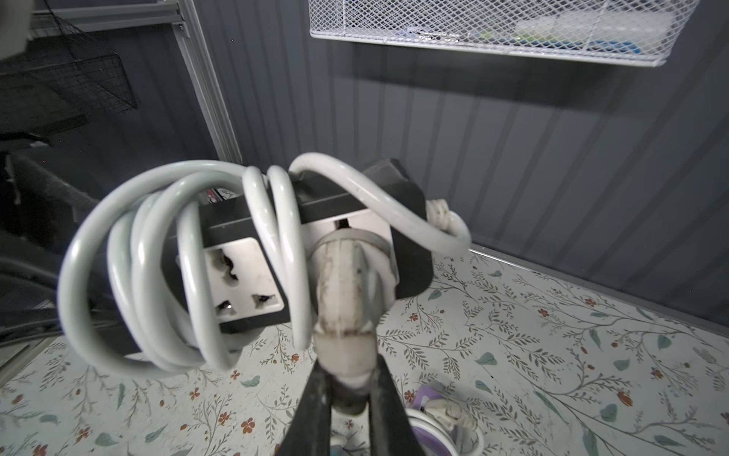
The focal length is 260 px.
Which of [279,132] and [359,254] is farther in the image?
[279,132]

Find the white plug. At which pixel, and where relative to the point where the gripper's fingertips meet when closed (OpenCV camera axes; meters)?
(346, 276), offset (-0.003, -0.036, -0.018)

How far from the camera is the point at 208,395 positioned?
1.180ft

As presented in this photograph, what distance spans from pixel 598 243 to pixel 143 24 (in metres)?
0.964

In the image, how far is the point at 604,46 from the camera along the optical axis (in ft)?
0.815

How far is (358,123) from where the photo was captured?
55.2 cm

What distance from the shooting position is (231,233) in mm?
92

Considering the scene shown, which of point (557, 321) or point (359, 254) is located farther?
point (557, 321)

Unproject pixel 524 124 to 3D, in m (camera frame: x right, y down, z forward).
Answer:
(0.275, -0.148, 0.410)

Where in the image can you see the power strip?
(224,225)

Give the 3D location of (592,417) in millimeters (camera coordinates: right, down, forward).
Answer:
(313, 236, 334)

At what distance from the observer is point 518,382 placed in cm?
36.5

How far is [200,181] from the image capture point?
0.095 metres

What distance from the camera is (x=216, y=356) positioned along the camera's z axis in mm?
89

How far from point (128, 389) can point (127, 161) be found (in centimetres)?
44.9

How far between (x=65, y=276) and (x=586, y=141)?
0.553 m

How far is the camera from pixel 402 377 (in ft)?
1.223

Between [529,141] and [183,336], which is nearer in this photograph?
[183,336]

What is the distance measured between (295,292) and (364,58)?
1.630ft
